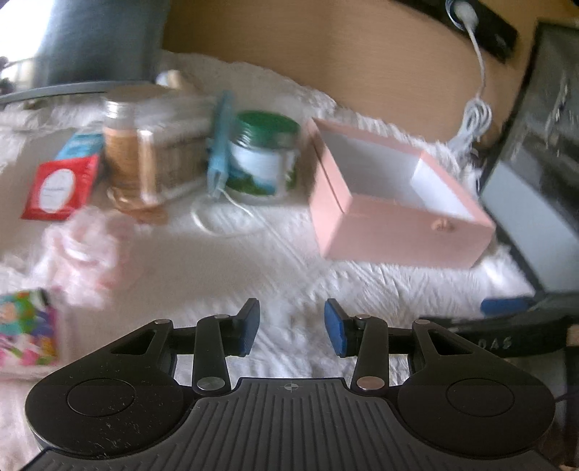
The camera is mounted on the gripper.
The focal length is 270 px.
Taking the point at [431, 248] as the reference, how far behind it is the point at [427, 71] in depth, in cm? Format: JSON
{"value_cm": 10.9}
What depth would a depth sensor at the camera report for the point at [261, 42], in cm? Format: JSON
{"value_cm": 33.3}
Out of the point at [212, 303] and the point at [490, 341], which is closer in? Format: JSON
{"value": "point at [490, 341]"}
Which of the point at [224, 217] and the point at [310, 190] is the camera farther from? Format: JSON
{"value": "point at [310, 190]"}
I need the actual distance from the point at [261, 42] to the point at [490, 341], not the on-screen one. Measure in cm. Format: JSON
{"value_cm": 44.9}
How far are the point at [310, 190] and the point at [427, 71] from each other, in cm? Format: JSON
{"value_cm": 31.4}
